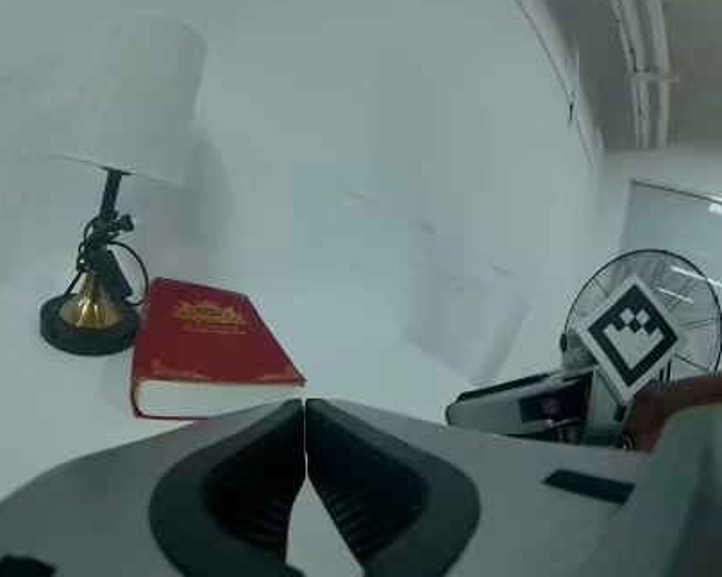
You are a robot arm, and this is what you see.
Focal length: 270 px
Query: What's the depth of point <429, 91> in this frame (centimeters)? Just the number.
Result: 58.6
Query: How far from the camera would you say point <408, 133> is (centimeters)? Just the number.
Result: 58.4
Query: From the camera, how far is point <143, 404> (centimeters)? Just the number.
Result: 17.9
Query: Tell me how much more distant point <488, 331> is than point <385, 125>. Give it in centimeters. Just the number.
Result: 64.5
